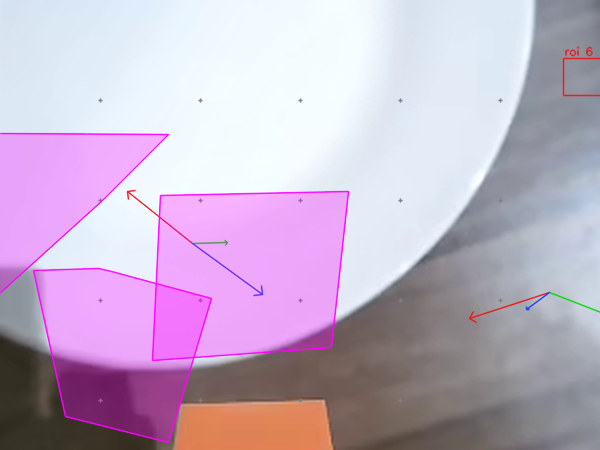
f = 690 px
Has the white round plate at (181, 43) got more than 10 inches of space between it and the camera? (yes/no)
no

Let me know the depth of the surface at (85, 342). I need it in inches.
6.6

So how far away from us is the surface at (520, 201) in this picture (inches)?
7.8

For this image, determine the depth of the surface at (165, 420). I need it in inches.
7.4

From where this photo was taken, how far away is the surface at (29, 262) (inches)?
7.0

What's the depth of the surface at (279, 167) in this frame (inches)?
7.5

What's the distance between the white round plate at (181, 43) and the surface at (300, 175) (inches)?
2.2

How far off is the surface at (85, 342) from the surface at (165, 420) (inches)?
1.4

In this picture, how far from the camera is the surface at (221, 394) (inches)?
7.5

